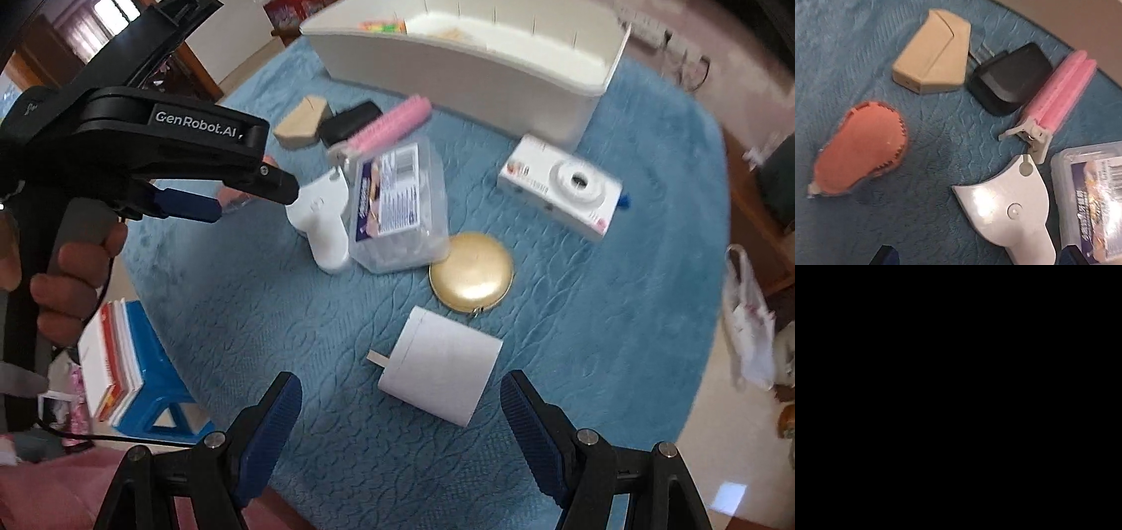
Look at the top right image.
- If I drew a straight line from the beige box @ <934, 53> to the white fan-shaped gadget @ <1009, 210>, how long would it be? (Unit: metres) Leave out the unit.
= 0.112
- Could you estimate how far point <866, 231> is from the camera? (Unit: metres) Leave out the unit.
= 0.153
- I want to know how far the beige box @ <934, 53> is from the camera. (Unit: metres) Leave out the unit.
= 0.162
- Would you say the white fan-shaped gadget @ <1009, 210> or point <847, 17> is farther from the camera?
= point <847, 17>
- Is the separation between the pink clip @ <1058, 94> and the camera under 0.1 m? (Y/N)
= N
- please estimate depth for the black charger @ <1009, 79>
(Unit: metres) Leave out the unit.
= 0.165
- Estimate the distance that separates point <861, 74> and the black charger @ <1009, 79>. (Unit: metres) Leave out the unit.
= 0.105
